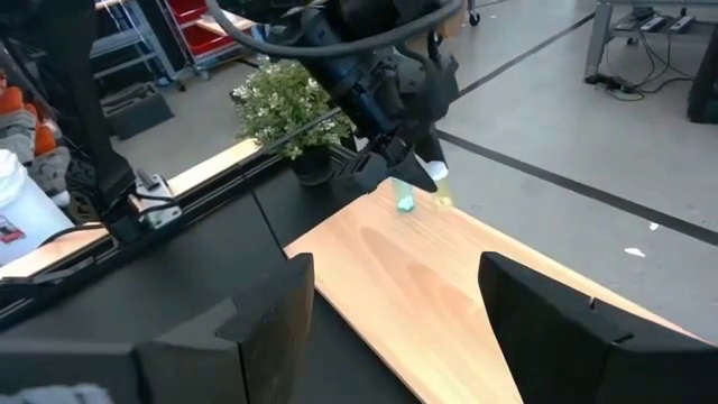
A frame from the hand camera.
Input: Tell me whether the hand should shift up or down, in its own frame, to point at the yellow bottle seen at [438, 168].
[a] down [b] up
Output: [a] down
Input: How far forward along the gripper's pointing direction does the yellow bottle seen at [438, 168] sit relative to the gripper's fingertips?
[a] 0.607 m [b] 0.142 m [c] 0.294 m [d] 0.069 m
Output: [c] 0.294 m
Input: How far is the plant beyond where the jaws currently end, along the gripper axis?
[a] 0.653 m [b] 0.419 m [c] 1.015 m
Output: [b] 0.419 m
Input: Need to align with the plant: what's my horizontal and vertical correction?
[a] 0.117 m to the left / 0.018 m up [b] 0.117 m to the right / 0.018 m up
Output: [a] 0.117 m to the left / 0.018 m up
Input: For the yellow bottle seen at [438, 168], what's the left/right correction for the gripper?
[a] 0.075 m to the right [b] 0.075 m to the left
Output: [a] 0.075 m to the right
